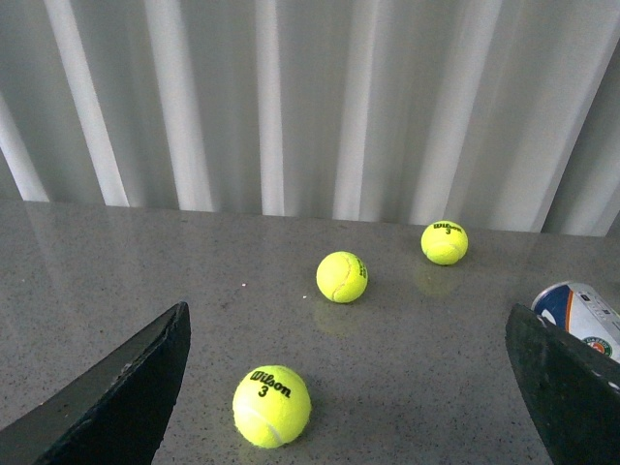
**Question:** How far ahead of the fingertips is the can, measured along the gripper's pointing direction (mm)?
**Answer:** 232

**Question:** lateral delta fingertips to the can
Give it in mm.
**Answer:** right 261

